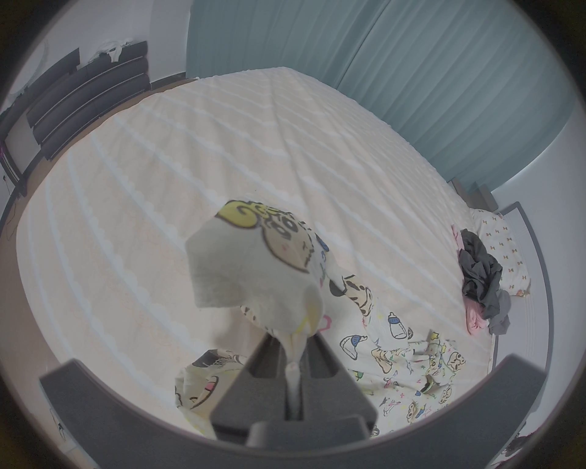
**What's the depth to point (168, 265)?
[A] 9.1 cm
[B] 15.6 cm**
[B]

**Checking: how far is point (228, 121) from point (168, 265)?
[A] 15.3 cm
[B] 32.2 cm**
[B]

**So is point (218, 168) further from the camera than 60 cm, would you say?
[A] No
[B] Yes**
[A]

